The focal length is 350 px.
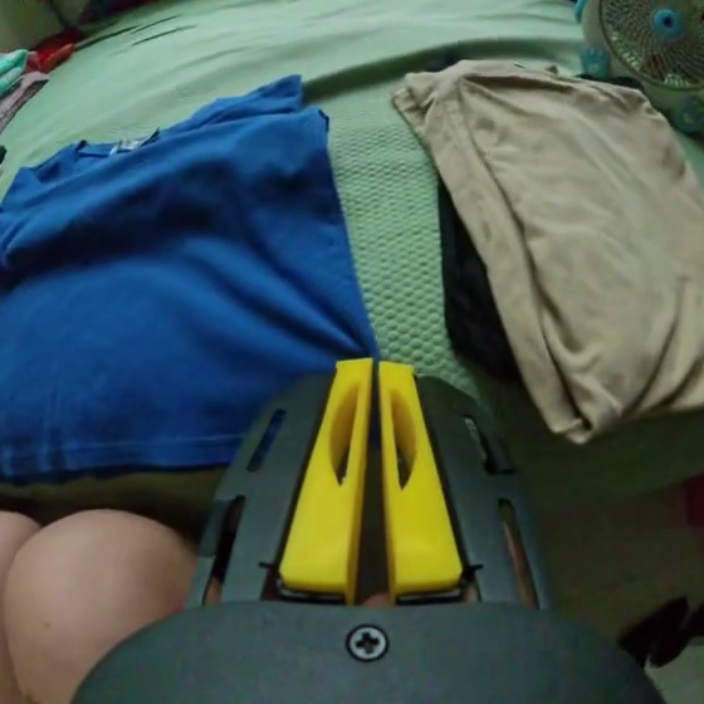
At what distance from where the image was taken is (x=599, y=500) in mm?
217

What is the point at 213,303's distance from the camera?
0.226 metres

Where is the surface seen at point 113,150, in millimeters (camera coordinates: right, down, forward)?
(-286, -241, 331)

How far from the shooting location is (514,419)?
19.7 centimetres

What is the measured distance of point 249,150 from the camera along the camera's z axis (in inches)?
10.22

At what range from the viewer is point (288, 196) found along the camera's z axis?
0.252m

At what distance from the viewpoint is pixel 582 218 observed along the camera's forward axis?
0.194 metres

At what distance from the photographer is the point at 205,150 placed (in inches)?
10.42

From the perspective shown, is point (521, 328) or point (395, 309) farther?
point (395, 309)

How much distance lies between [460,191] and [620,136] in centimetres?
21.6

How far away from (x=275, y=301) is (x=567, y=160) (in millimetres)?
244

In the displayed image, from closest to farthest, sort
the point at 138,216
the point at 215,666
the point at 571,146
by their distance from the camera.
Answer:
the point at 215,666
the point at 571,146
the point at 138,216

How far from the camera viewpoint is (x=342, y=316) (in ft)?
0.708

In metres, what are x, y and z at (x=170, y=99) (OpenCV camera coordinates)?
(-0.250, -0.341, 0.378)

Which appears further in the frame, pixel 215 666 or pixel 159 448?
pixel 159 448

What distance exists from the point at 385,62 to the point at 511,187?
0.270m

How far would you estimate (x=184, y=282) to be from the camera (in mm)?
237

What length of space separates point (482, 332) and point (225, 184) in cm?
22.0

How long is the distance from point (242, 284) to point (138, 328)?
0.268 ft

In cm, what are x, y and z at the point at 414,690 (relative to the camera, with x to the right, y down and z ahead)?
(0.8, 4.8, 3.5)

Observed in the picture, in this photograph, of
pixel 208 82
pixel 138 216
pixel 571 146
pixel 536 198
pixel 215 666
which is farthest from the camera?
pixel 208 82

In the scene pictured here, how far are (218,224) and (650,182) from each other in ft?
1.253

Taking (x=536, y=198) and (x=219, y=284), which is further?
(x=219, y=284)
